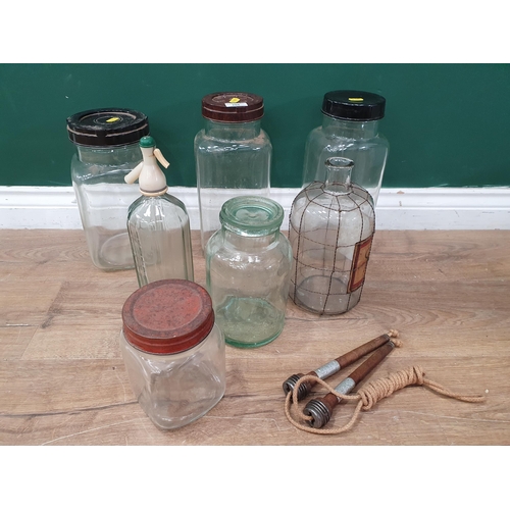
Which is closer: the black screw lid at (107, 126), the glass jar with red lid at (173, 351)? The glass jar with red lid.
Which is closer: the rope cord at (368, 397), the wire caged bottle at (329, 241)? The rope cord.
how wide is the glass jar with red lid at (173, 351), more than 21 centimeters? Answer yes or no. No.
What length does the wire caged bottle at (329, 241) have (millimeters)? About 303 millimeters.
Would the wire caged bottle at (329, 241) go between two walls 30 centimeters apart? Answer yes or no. Yes.
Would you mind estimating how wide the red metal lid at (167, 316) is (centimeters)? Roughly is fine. About 13 centimeters.
